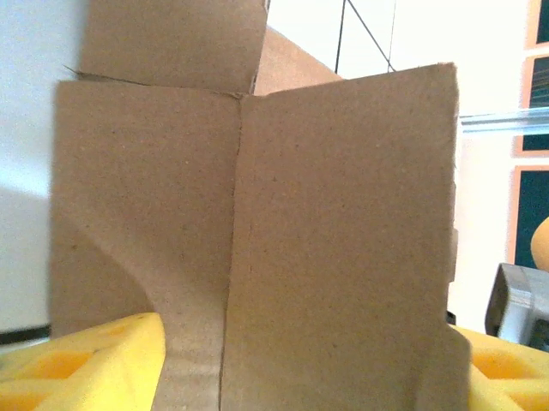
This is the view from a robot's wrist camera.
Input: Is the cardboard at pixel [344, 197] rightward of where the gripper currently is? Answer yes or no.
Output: Yes
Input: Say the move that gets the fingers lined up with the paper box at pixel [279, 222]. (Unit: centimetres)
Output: Move 0.0 cm right and 2.9 cm up.
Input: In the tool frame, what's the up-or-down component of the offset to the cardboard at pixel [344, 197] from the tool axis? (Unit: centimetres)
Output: Should be 3.9 cm up.
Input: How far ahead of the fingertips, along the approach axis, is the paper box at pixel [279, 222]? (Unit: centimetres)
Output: 0.9 cm in the pointing direction.
